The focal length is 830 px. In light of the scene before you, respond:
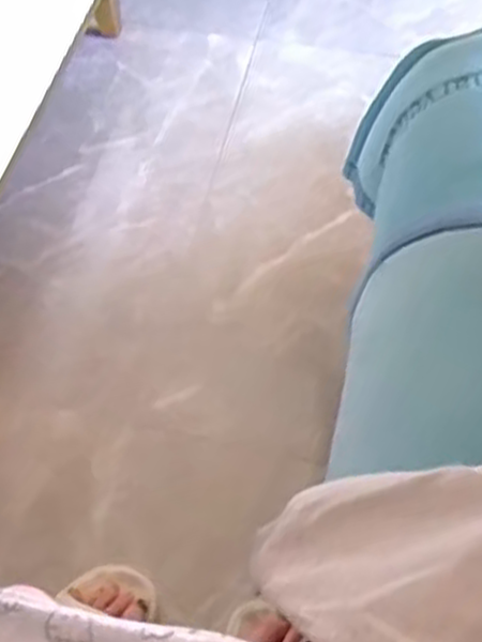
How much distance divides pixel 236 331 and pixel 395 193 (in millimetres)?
382

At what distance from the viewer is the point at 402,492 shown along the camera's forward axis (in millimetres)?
533

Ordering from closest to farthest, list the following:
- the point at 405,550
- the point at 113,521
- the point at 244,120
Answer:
the point at 405,550
the point at 113,521
the point at 244,120

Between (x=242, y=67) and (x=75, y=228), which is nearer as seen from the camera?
(x=75, y=228)

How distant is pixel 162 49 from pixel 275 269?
0.53 metres

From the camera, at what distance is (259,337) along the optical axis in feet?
3.62

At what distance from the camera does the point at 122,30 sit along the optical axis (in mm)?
1453

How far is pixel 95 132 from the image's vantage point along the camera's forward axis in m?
1.33

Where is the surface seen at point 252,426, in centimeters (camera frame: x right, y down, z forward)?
(1.3, 12.9, 102.4)

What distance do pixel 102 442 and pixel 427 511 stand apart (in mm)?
541

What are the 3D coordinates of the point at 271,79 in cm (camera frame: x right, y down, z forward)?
(5.1, -40.8, 138.7)

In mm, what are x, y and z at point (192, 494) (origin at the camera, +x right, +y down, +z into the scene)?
(-58, 205, 984)

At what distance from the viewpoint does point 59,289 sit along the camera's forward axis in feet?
3.91

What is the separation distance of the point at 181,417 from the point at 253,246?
11.98 inches

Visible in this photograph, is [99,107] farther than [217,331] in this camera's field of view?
Yes

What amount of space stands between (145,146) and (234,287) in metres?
0.30

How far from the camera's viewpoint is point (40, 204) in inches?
47.88

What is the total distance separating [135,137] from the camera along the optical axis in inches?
51.91

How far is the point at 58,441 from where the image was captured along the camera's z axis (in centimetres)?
103.2

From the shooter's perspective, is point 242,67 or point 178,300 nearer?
point 178,300

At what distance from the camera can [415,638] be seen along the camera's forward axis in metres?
0.48

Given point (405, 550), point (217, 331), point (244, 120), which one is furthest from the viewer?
point (244, 120)

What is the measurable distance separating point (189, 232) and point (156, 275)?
8.3cm
